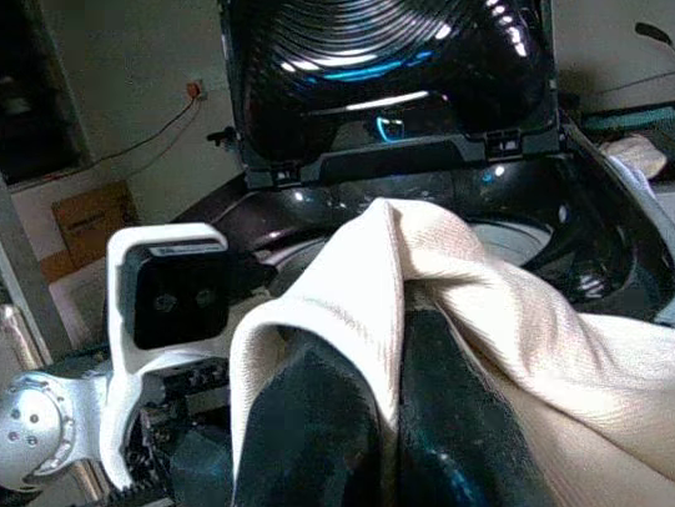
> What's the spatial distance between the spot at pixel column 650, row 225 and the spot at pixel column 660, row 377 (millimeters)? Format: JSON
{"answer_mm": 412}
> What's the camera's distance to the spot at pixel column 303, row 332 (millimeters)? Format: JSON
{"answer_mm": 70}
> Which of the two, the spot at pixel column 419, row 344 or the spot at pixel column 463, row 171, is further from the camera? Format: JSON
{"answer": "spot at pixel column 463, row 171"}
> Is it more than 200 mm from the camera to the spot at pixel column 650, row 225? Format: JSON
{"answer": true}
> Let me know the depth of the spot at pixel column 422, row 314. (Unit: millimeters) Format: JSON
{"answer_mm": 77}
